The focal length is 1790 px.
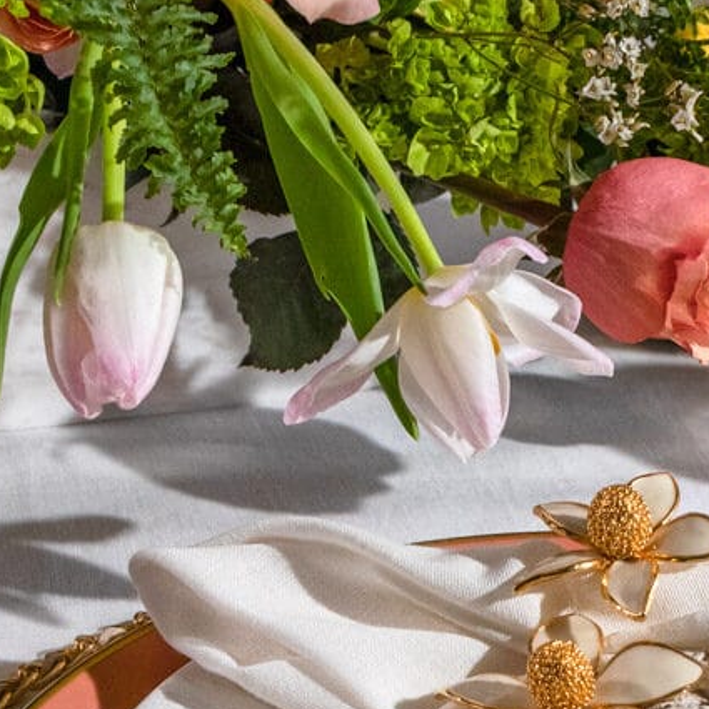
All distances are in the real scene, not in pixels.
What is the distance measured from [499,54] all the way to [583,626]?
31cm

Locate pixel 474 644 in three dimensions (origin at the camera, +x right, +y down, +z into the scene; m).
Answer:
(0.04, 0.09, 0.55)

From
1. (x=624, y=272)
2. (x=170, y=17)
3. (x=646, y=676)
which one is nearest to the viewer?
(x=646, y=676)

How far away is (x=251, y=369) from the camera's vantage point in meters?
0.85

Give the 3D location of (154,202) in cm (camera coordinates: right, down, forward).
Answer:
(-9, -7, 79)

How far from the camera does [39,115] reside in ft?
2.27

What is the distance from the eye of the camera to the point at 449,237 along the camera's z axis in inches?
40.5

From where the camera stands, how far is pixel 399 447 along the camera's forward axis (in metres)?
0.81

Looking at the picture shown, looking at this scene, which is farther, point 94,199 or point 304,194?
point 94,199

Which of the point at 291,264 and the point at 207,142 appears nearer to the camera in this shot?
the point at 207,142

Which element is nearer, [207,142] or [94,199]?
[207,142]

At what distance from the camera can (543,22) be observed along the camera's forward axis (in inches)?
30.1

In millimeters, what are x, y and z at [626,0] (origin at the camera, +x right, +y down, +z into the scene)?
(110, -144, 762)

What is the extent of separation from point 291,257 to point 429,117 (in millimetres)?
80

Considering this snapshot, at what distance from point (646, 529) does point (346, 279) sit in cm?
15

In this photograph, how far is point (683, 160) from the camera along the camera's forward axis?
2.40 feet

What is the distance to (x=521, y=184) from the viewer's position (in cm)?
78

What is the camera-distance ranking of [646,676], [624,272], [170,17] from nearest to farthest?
[646,676] → [170,17] → [624,272]

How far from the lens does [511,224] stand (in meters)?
0.94

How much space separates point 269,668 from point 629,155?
357 millimetres

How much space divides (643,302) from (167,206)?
213 millimetres

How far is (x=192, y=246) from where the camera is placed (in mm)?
800

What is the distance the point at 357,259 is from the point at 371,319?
2cm
